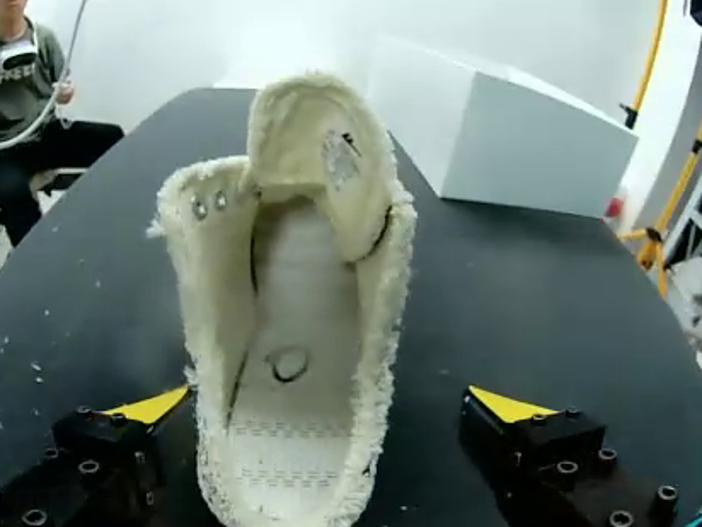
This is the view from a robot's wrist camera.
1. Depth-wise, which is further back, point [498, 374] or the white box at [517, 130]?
the white box at [517, 130]
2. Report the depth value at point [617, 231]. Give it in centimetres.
185 centimetres
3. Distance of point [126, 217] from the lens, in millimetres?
265 millimetres
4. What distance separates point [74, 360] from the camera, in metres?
0.16 metres
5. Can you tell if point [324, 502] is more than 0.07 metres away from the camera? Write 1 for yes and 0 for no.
1
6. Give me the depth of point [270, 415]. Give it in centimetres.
15 centimetres
